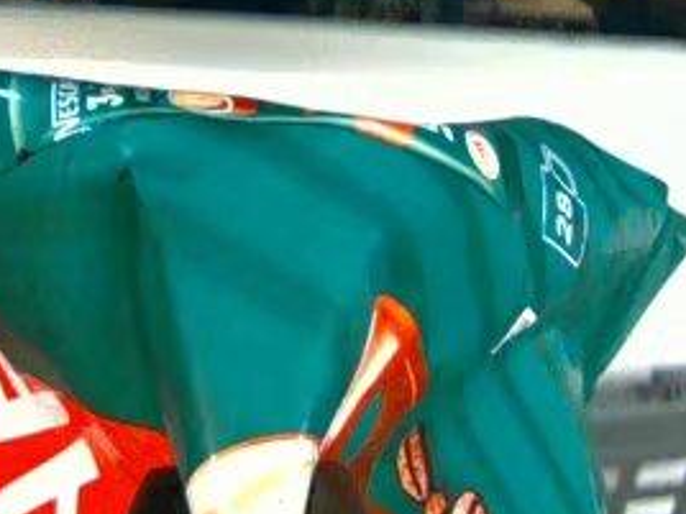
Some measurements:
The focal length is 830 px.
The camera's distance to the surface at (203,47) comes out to 15 inches.
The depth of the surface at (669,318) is 19 inches.
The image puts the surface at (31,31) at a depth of 15 inches.
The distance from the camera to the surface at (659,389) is 15 inches.
